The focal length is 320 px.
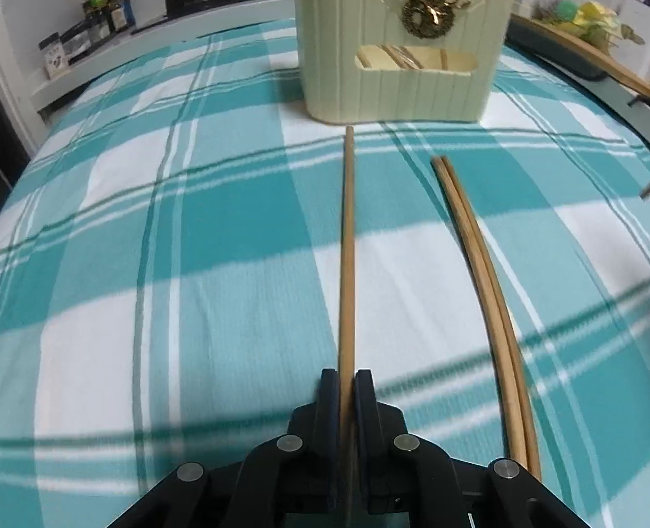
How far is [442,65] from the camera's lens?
7.76 inches

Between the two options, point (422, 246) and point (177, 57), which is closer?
point (422, 246)

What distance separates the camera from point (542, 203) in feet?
0.597

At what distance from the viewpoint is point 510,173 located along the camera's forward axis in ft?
0.655

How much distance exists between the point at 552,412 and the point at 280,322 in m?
0.130

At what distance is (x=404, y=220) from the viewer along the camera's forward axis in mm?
171

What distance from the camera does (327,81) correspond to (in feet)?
0.680

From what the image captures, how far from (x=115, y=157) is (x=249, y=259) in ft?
0.650

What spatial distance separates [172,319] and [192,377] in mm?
32

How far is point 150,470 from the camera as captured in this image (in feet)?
0.325

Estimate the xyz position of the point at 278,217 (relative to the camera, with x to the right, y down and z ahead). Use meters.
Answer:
(-0.026, -0.026, 0.176)

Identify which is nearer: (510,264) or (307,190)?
(510,264)

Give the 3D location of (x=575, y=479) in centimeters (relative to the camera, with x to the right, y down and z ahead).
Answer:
(10.8, 9.0, 8.3)

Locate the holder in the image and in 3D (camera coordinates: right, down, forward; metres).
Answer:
[398, 51], at (0.049, -0.153, 0.190)

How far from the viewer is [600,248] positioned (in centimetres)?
15.9

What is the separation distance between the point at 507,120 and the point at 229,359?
0.303 metres

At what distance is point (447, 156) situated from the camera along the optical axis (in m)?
0.209

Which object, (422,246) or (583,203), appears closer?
(422,246)
